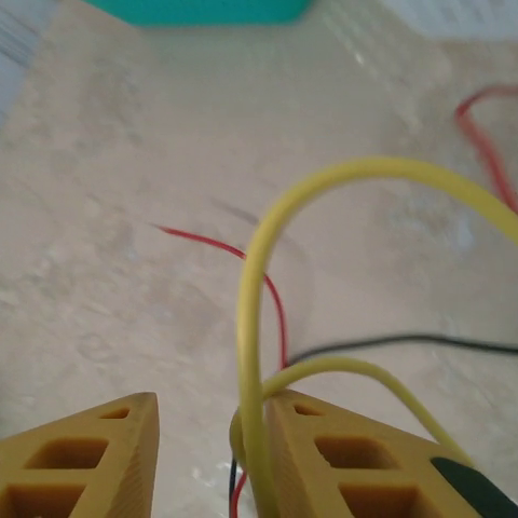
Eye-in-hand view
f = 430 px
Relative to the gripper, how far over to the left or right is the white basket near <495, 21> in cm?
14 to the right
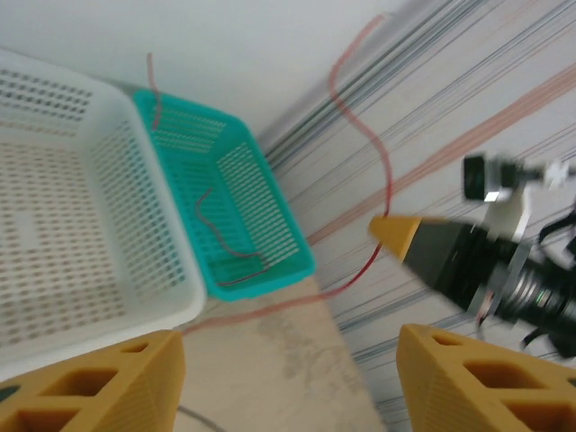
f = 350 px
Relative to the gripper, how far over to the left or right is the white basket near <99, 269> in cm?
24 to the left
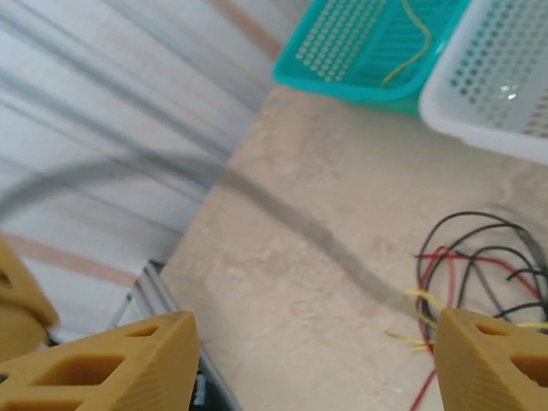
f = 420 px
Relative to the gripper, how far over to the left or right is the white basket near <542, 77> in cm?
22 to the right
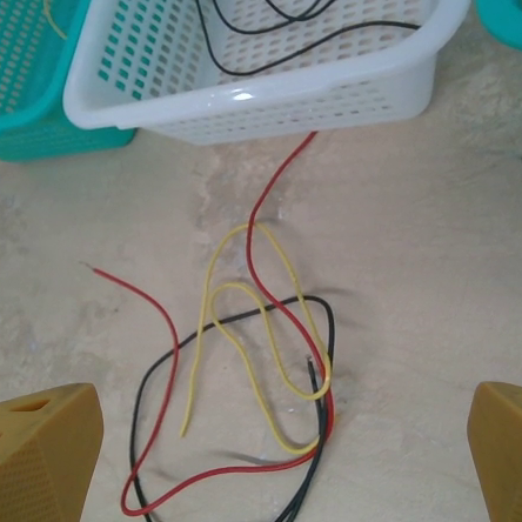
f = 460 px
Relative to the gripper, how far over to the left or right is the white basket near <144, 72> in cm?
11 to the left
